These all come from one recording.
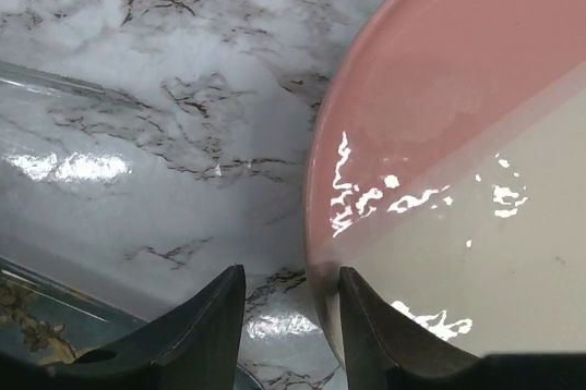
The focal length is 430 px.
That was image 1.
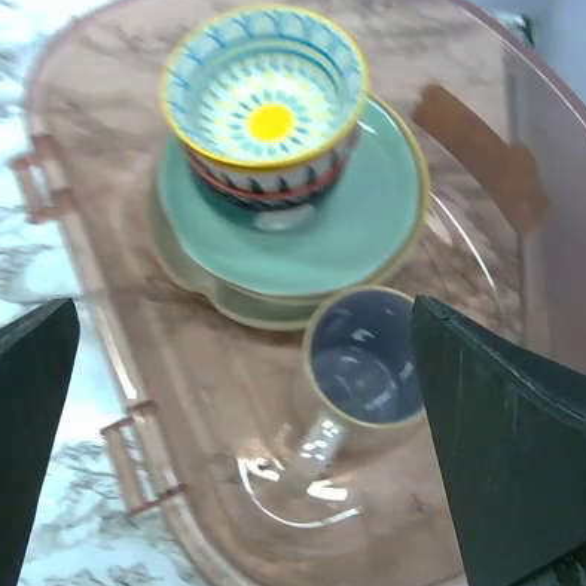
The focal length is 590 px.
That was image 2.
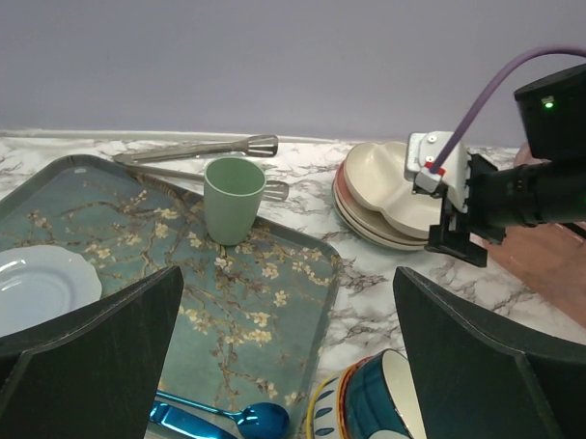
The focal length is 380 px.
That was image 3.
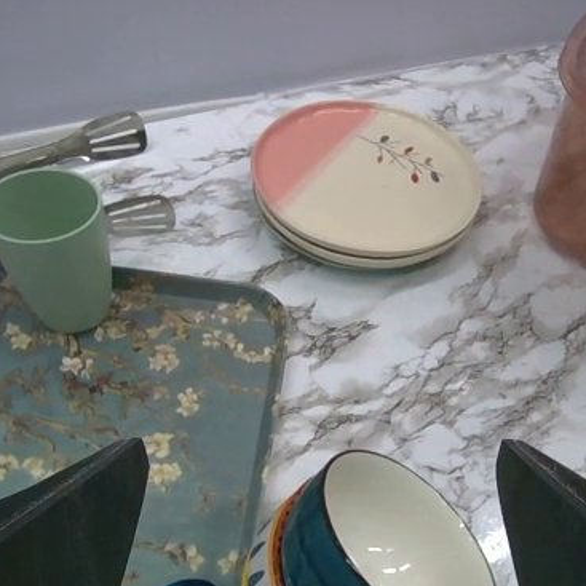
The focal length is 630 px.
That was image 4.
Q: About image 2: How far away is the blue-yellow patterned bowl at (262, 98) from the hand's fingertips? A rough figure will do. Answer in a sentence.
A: Distance is 270 mm.
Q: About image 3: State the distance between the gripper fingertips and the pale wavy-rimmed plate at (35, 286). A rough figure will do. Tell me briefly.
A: About 400 mm from the pale wavy-rimmed plate at (35, 286).
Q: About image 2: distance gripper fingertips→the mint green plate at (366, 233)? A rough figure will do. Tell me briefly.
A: 291 mm, roughly.
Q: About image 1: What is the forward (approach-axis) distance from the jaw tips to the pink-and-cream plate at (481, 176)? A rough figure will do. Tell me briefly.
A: 49 mm forward.
